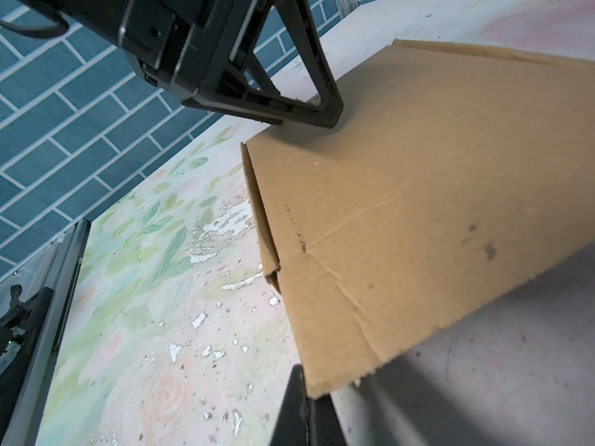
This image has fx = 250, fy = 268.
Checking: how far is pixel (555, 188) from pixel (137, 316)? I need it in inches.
Around 11.2 in.

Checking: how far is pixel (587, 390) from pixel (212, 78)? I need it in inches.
Around 6.6 in.

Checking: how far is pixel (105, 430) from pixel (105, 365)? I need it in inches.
Around 2.2 in.

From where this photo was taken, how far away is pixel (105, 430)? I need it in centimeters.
Maybe 16.3 cm.

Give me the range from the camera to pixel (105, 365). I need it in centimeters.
Pixel (105, 365) sits about 20.5 cm away.

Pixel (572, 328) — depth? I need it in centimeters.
It's 9.2 cm away.

